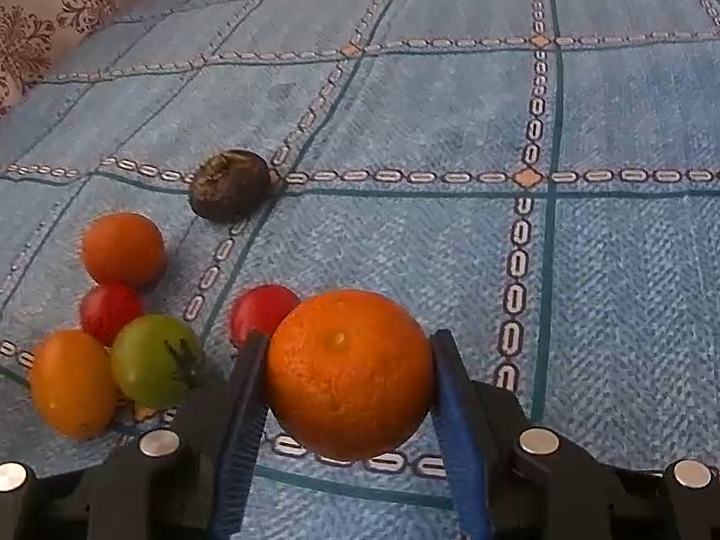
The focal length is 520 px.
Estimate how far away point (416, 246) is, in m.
0.204
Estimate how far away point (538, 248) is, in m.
0.186
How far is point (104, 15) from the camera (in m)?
0.583
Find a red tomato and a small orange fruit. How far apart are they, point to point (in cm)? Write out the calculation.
Red tomato: pixel (264, 304), depth ≈ 17.5 cm
Small orange fruit: pixel (123, 243), depth ≈ 21.0 cm
Difference in the image plane ≈ 7.0 cm
Depth difference = 21.0 − 17.5 = 3.5 cm
Straight-line distance = √(difference in the image plane² + depth difference²) = √(7.0² + 3.5²) = 7.8 cm
